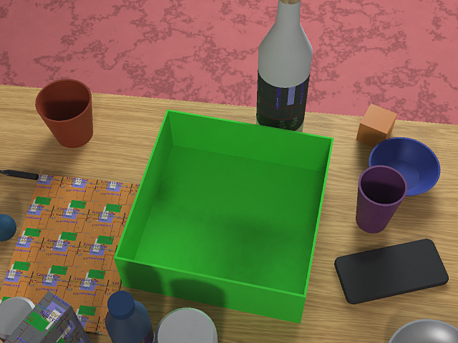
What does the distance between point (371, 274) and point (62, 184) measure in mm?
482

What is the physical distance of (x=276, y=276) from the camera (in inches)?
37.19

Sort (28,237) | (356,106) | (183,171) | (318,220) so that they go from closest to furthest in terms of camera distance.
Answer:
1. (318,220)
2. (28,237)
3. (183,171)
4. (356,106)

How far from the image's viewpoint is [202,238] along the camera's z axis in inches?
38.61

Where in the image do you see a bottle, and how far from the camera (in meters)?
(128, 320), 0.762 meters

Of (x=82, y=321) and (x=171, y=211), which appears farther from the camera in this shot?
(x=171, y=211)

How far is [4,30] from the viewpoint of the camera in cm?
247.4

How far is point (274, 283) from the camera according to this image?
36.98 inches

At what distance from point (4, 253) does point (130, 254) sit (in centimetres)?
19.3

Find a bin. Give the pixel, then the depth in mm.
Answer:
[227,215], 1002 mm

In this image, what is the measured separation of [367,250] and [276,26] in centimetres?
34.7

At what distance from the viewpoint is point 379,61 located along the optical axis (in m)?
2.363

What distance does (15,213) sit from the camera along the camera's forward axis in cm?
101.2

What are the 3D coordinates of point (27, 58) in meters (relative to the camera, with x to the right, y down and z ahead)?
(-0.721, -0.404, 2.393)

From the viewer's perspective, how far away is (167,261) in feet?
3.152

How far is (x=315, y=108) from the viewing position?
2248 millimetres

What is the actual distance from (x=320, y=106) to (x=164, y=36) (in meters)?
0.639

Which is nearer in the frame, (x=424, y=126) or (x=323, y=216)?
(x=323, y=216)

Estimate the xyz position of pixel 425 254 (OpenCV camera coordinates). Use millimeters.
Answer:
(281, 119, 955)
